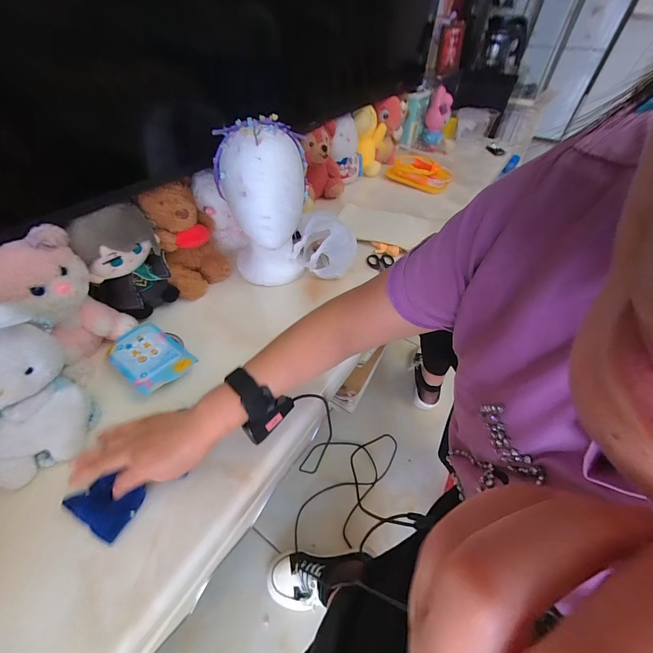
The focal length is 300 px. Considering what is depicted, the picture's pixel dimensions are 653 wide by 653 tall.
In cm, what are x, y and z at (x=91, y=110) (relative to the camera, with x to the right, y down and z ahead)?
(-59.8, -54.7, 75.5)

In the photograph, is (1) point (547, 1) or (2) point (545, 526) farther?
(1) point (547, 1)

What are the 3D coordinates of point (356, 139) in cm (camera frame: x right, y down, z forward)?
(9.1, -57.0, 91.6)

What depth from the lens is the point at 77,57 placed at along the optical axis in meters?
0.66

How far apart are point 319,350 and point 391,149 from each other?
3.391ft

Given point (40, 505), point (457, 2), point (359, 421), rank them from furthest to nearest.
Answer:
point (457, 2) > point (359, 421) > point (40, 505)

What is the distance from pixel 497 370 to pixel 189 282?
0.56m

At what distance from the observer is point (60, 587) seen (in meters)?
0.32

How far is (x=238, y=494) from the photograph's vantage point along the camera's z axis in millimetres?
397

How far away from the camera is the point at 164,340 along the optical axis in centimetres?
51.5

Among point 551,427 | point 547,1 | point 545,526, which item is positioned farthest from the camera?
point 547,1

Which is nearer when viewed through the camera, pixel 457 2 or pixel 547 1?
pixel 457 2

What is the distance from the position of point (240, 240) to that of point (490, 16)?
1.66 metres

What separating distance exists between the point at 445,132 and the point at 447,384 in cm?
99.1

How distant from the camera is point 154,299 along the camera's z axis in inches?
22.99

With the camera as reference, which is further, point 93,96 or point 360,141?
point 360,141

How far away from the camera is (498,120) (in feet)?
4.20

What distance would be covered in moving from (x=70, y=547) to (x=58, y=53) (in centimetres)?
96.3

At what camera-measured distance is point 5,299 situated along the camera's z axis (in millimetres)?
369

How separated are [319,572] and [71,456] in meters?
0.50

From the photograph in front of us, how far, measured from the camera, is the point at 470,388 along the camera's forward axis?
28.8 cm

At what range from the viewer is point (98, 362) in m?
0.51

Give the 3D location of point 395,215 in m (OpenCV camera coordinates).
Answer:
(0.193, -0.312, 0.848)
